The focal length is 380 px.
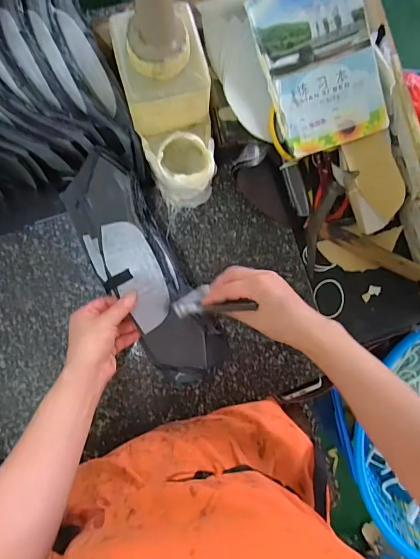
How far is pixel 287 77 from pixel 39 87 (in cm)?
31.0

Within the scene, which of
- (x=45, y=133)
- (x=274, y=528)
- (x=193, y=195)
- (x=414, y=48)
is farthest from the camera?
(x=414, y=48)

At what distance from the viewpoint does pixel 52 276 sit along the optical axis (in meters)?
0.536

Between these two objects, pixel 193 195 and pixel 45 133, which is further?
pixel 193 195

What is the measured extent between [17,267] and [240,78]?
39.9cm

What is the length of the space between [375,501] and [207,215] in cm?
66.8

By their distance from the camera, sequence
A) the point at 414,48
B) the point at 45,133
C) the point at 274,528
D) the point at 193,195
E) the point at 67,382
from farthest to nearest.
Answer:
the point at 414,48 > the point at 193,195 > the point at 45,133 > the point at 67,382 > the point at 274,528

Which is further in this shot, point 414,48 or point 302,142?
point 414,48

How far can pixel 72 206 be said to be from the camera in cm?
52.8

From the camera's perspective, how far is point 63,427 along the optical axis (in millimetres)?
364

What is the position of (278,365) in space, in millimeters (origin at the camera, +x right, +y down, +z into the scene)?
(100, 127, 562)

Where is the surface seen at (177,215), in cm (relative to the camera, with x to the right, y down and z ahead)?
(-4.7, -9.2, 54.9)

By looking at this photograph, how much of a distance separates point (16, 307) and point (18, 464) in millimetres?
253

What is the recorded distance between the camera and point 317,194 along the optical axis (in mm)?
575

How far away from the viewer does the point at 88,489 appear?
0.417 m

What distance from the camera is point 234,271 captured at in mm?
443

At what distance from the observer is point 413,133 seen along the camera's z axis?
0.511 m

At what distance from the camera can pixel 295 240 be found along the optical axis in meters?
0.566

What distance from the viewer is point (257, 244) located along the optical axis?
1.834ft

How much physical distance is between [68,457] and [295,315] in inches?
10.34

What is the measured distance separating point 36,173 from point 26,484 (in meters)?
0.375

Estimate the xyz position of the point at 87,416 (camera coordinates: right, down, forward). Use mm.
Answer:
(-125, 140, 391)

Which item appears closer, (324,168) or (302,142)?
(302,142)
